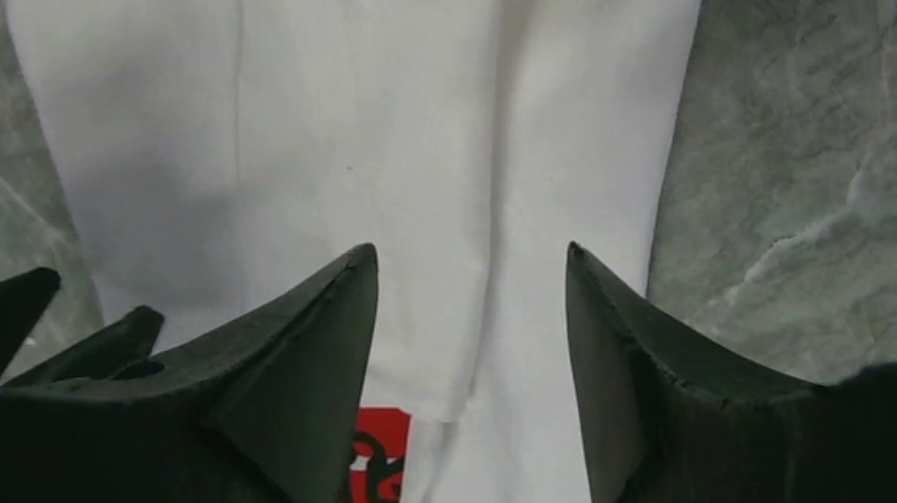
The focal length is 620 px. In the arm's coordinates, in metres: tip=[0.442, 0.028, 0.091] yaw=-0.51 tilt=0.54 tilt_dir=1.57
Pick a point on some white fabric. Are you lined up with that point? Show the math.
White fabric: at (312, 35)
Where the gripper would land: (539, 156)
Gap right in the picture ≈ -0.083 m
Gap up in the picture ≈ 0.038 m
Picture right, in the arm's axes = (cos(yaw), sin(yaw)) = (cos(-0.51), sin(-0.51)) = (0.873, -0.488)
Picture up, in the arm's axes = (-sin(yaw), cos(yaw)) = (0.488, 0.873)
Move = gap right × picture right + gap up × picture up = -0.083 × (0.873, -0.488) + 0.038 × (0.488, 0.873) = (-0.054, 0.074) m
Goal = tip + move = (0.442, 0.028) + (-0.054, 0.074) = (0.388, 0.102) m
Length of the move = √((-0.054)² + 0.074²) = 0.092 m
Lined up (within 0.02 m)? 0.092 ≥ 0.02, so no
